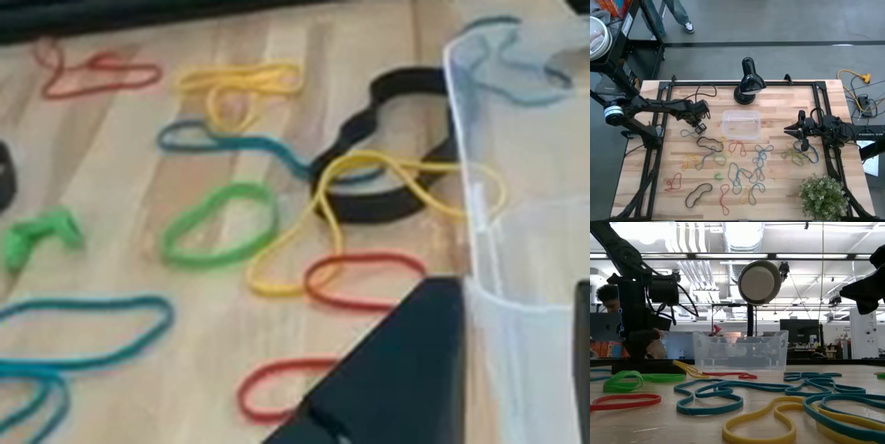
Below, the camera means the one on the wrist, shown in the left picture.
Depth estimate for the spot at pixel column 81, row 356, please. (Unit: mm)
approximately 396 mm
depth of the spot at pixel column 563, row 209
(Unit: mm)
approximately 418 mm
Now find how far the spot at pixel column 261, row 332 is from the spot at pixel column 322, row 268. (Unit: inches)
approximately 2 in
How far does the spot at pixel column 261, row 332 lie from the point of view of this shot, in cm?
approximately 39 cm
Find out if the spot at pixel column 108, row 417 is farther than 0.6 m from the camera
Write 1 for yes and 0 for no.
0
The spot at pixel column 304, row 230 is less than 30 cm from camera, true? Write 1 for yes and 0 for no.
0
